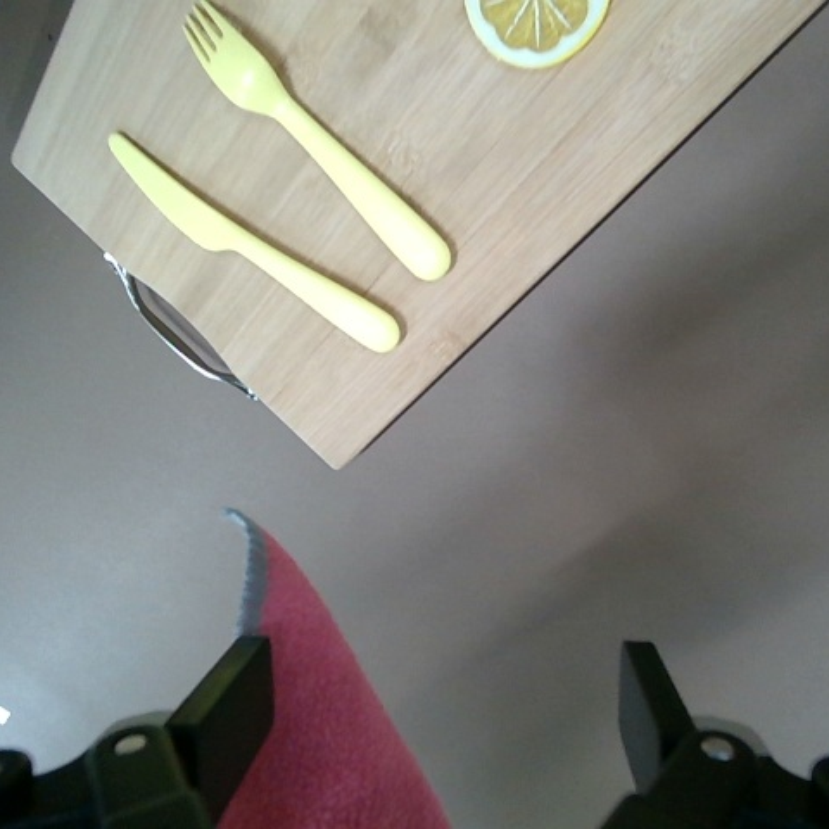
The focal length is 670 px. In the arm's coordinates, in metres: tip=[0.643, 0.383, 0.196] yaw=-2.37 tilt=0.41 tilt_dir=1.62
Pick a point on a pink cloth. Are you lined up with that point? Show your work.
Pink cloth: pixel (335, 767)
Where the gripper would land: (574, 384)
Gap right in the image ≈ -0.015 m
Gap up in the image ≈ -0.004 m
Image right, in the arm's axes = (cos(yaw), sin(yaw)) = (cos(-2.37), sin(-2.37)) = (-0.717, -0.697)
Image up, in the arm's axes = (-sin(yaw), cos(yaw)) = (0.697, -0.717)
Move = gap right × image right + gap up × image up = -0.015 × (-0.717, -0.697) + (-0.004) × (0.697, -0.717) = (0.008, 0.013) m
New position = tip + move = (0.643, 0.383) + (0.008, 0.013) = (0.651, 0.396) m
Length of the move = √(0.008² + 0.013²) = 0.015 m
Lined up (within 0.02 m)? 0.015 < 0.02, so yes
